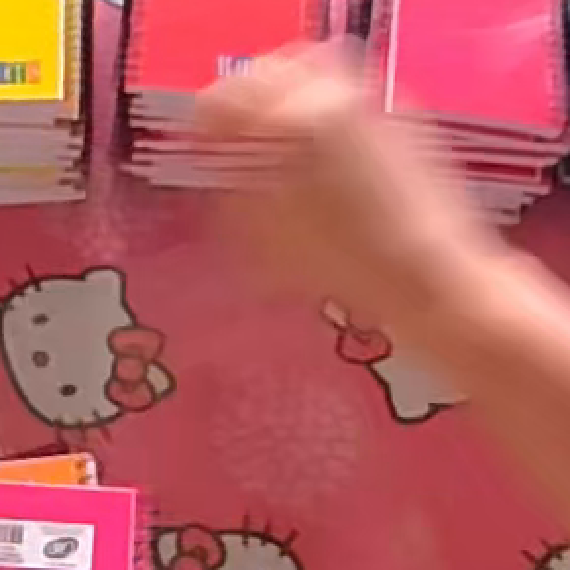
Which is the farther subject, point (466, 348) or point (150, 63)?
point (150, 63)

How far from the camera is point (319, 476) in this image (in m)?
0.536

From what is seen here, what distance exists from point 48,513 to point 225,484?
9.6 cm

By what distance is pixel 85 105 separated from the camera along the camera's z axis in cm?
58.1

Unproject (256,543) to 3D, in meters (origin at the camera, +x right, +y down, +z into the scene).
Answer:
(-0.013, 0.116, 0.519)

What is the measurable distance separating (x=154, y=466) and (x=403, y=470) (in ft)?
0.380

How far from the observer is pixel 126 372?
0.546 m

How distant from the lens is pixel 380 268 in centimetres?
38.7

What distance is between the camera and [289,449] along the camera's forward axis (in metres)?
0.540

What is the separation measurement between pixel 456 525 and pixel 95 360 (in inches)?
7.27

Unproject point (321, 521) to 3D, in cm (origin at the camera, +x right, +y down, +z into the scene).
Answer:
(1.6, 10.8, 52.6)

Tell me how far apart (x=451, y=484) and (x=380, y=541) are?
0.044 m

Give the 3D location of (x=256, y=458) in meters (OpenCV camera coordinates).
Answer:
(-0.013, 0.081, 0.535)

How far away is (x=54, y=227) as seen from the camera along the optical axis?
574 mm

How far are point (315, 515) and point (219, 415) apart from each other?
64mm

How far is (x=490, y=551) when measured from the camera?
52.9 centimetres

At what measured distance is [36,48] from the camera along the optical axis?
0.526 m

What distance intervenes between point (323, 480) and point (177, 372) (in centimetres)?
8.5

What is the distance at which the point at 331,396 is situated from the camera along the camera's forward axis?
553mm
